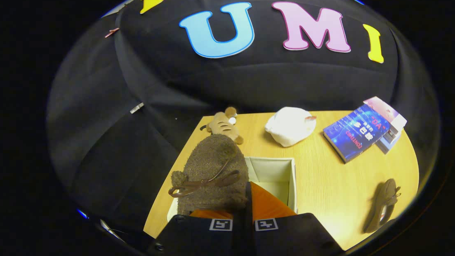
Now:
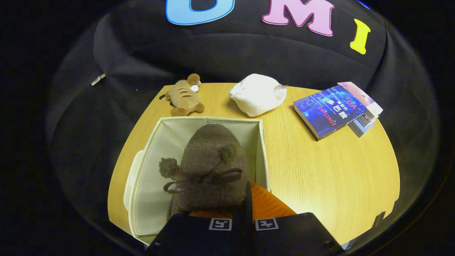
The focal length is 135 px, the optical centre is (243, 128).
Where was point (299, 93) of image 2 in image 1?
[328, 118]
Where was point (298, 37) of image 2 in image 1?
[320, 59]
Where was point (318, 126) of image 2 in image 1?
[345, 150]
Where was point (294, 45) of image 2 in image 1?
[318, 69]
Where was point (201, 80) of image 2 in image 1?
[238, 112]
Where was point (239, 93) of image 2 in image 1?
[273, 128]
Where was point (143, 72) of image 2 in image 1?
[180, 102]
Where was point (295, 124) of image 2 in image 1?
[325, 150]
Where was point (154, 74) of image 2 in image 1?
[192, 104]
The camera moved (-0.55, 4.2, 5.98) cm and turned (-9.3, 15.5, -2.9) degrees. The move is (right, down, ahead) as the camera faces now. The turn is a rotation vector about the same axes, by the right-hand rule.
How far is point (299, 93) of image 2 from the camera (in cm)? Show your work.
Same point in image 1: (328, 118)
Lens distortion: too large to triangulate
Depth: about 55.2 cm
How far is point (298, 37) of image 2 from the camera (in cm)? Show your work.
Same point in image 1: (320, 59)
Lens distortion: too large to triangulate
Depth: about 43.3 cm
